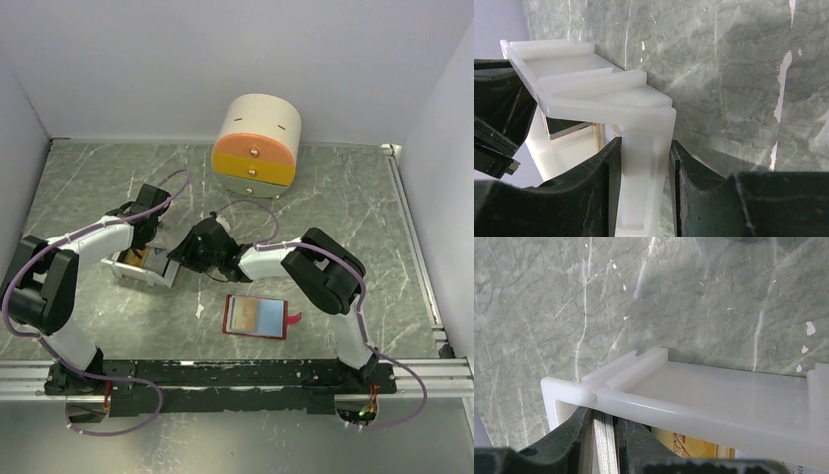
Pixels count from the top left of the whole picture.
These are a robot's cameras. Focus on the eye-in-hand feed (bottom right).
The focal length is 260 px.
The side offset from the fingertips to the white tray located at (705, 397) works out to 4 cm right.
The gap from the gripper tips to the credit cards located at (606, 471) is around 5 cm.
